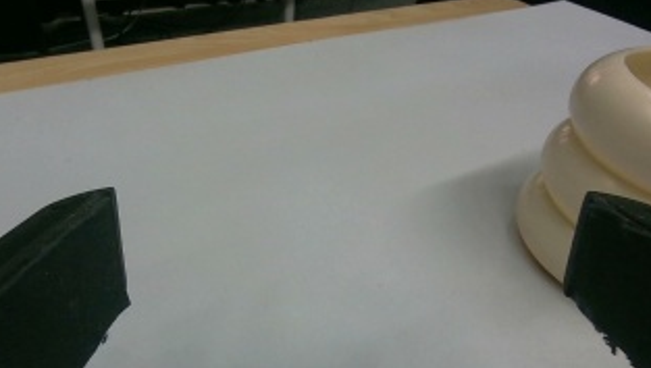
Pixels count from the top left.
### Which one's nearer, the spot at [82, 348] or the spot at [573, 321]? Reply in plain English.
The nearer one is the spot at [82, 348].

### depth of the spot at [171, 25]
Reply in plain English.
The spot at [171, 25] sits about 191.6 cm away.

### Tell me the distance between the spot at [573, 321] and the spot at [437, 219]. Reply in plain English.
The distance is about 8.1 cm.

### Let me check the distance from the spot at [250, 11] to the spot at [171, 25]. Reply in plain English.
About 39.2 cm.

### distance from camera to the spot at [535, 294]? Reply in plain English.
Roughly 22.5 cm.

### What's the distance from my viewpoint to the spot at [186, 225]? Reply in plain English.
Approximately 23.4 cm.

### camera to the spot at [437, 219] distance pls
Reply in plain English.
Maybe 25.9 cm.

